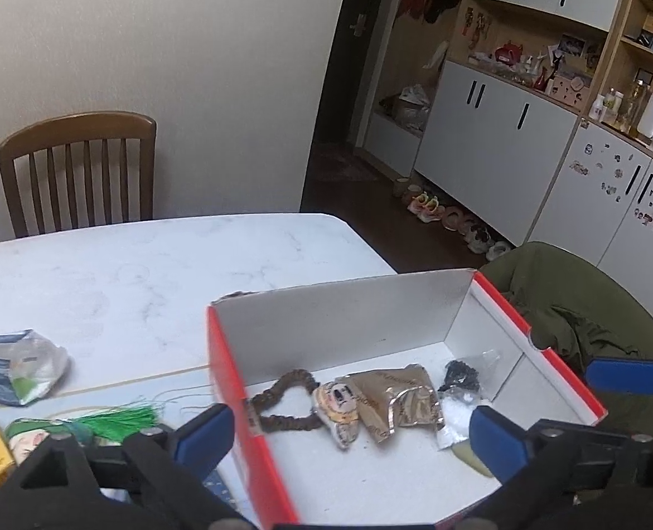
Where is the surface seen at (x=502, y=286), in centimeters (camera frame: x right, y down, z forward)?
(35.8, 3.9, 79.6)

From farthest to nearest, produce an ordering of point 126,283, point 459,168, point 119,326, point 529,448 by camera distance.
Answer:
1. point 459,168
2. point 126,283
3. point 119,326
4. point 529,448

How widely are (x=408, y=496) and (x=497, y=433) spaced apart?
0.801ft

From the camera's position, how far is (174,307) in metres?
0.453

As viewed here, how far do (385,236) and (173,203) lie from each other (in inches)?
49.75

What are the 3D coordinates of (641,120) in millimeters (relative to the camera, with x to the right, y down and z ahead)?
(1518, -775, 1528)

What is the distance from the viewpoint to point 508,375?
1.267 ft

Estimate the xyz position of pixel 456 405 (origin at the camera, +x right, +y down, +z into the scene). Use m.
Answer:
(0.123, 0.132, 0.365)

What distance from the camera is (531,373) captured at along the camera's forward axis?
14.05 inches

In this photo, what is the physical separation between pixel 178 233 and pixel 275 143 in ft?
2.792

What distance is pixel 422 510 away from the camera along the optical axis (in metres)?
0.298

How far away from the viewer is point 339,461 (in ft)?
1.081

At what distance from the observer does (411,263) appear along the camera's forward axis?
2.071 m

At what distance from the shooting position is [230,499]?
28.3 cm

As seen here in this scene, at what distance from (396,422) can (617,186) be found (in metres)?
1.745

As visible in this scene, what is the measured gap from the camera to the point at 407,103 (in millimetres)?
2716

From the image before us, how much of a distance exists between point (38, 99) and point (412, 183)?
2.229 meters

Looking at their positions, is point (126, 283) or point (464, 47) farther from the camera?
point (464, 47)

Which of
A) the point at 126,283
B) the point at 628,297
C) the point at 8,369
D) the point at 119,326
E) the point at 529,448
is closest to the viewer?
the point at 529,448

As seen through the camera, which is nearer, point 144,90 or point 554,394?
point 554,394

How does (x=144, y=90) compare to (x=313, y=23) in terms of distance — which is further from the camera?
(x=313, y=23)

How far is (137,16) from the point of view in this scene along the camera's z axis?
901 millimetres

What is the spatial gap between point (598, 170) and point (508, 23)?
49.78 inches
